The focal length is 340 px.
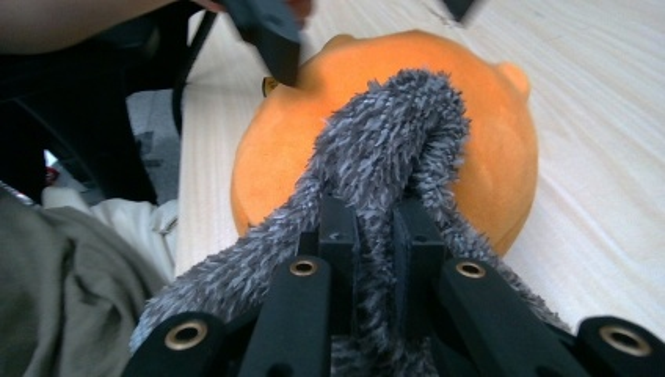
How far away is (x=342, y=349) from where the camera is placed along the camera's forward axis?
80 mm

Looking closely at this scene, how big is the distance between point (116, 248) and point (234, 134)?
5.65 inches

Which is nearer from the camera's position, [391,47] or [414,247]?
[414,247]

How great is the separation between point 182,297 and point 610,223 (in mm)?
207

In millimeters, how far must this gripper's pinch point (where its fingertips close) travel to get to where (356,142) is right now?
30

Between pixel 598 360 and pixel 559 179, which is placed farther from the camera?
pixel 559 179

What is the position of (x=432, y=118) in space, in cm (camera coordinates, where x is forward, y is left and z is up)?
(9.3, -2.7, 1.9)

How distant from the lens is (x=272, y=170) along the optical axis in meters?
0.123

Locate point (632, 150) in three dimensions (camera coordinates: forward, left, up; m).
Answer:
(0.207, -0.184, 0.023)

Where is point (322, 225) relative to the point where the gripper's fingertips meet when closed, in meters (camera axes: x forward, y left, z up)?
(-0.035, 0.011, -0.002)

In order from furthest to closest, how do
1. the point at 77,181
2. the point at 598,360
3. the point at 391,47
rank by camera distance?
the point at 77,181 > the point at 391,47 > the point at 598,360

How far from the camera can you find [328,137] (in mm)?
92

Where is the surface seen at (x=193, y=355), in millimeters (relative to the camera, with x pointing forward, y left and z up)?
(50, 21, -25)

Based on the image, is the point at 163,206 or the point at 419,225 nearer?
the point at 419,225

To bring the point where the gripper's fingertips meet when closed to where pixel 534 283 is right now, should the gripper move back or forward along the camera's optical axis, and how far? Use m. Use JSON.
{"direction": "forward", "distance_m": 0.051}

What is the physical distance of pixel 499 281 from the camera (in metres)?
0.063

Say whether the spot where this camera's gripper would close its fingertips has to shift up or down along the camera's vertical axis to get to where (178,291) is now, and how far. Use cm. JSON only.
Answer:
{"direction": "down", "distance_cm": 1.9}

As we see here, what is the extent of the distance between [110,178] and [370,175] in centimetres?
44.7

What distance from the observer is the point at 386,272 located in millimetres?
82

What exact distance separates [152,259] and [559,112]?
341 mm

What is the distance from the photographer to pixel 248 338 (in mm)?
65

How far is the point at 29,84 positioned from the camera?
0.326 m

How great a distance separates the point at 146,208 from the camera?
1.123ft

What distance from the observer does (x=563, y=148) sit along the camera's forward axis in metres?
0.215

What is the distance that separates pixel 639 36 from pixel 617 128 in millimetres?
123

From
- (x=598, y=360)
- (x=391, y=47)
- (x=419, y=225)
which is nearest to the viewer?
(x=598, y=360)

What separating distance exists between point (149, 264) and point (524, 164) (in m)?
0.295
